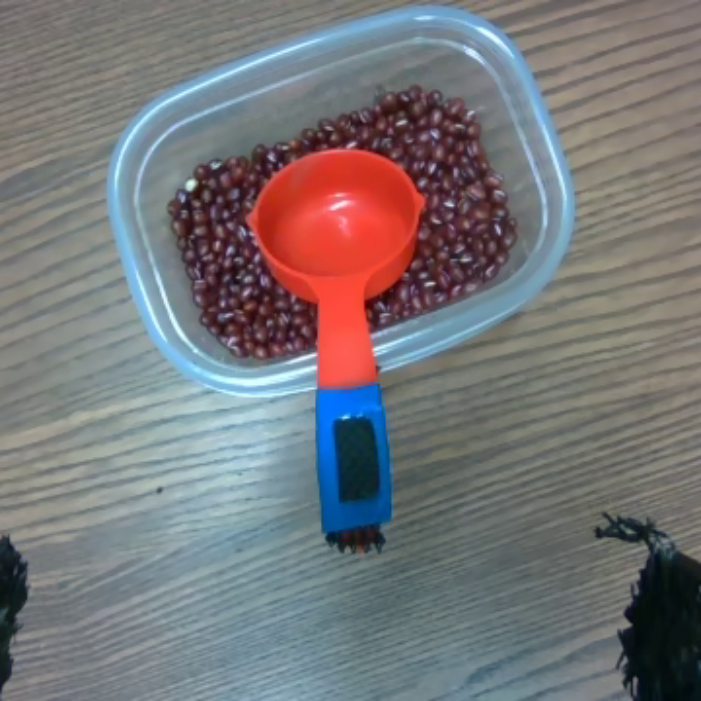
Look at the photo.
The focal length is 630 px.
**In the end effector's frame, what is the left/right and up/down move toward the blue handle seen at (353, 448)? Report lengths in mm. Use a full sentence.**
The alignment correction needed for the blue handle seen at (353, 448) in gripper coordinates is 6 mm right and 40 mm down.

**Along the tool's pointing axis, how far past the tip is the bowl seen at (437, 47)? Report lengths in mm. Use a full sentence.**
Projected onto the approach axis, the distance from the fingertips to the bowl seen at (437, 47) comes to 187 mm.

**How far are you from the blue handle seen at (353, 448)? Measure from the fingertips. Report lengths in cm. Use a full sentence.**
The distance from the fingertips to the blue handle seen at (353, 448) is 10.4 cm.

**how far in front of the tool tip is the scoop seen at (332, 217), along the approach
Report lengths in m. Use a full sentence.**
Moving straight along its axis, the tool tip reaches the level of the scoop seen at (332, 217) after 0.193 m.

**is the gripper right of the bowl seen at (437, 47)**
No.

